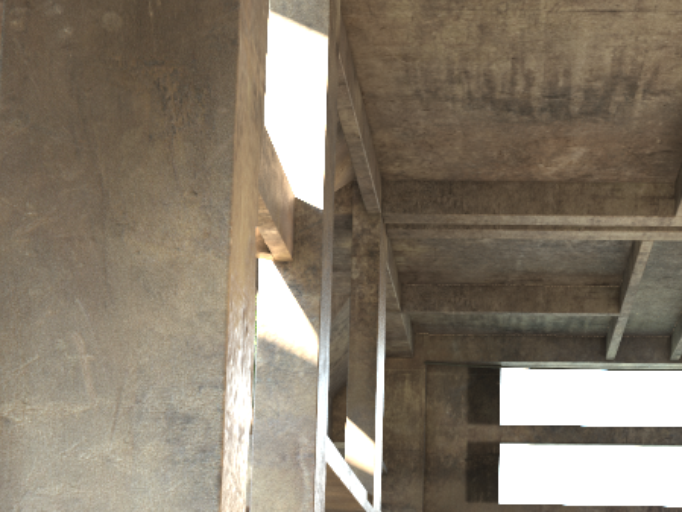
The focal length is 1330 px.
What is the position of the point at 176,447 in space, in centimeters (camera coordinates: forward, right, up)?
(591, -72, -83)

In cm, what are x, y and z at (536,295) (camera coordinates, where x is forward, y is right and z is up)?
(2612, 380, -74)

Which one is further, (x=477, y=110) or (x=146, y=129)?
(x=477, y=110)

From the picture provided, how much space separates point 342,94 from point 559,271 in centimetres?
920

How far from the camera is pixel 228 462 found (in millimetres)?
5987

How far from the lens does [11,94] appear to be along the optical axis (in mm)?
6504

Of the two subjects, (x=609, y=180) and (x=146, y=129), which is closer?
(x=146, y=129)

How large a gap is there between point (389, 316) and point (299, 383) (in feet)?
45.4

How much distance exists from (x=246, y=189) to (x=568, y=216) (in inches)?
586

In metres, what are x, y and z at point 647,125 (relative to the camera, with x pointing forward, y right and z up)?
(18.91, 4.26, 1.80)

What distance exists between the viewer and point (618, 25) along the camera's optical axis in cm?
1633

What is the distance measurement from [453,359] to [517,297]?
4.01 m

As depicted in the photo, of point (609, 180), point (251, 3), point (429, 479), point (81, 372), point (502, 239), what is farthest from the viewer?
point (429, 479)

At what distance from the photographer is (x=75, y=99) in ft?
21.2

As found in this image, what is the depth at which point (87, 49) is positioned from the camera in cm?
653

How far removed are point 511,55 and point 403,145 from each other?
3197 millimetres

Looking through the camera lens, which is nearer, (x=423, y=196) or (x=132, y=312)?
(x=132, y=312)

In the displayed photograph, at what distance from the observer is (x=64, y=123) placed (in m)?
6.43

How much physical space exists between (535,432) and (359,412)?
10030mm

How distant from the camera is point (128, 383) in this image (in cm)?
602

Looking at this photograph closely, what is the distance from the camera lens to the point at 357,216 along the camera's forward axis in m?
21.3

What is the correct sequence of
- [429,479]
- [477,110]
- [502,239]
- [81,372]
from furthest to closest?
1. [429,479]
2. [502,239]
3. [477,110]
4. [81,372]

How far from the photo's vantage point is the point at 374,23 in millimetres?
16686
